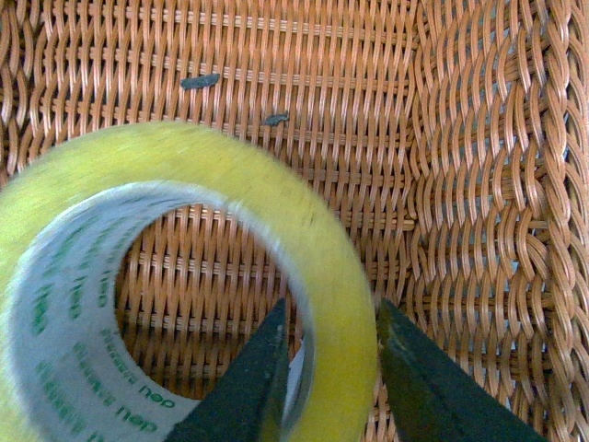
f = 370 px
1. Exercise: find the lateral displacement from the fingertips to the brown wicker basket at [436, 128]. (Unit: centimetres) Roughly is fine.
right: 5 cm
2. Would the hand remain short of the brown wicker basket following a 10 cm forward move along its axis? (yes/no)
no
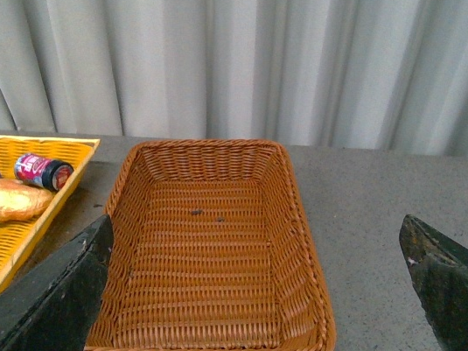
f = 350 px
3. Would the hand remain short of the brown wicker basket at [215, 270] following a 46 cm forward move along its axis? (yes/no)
no
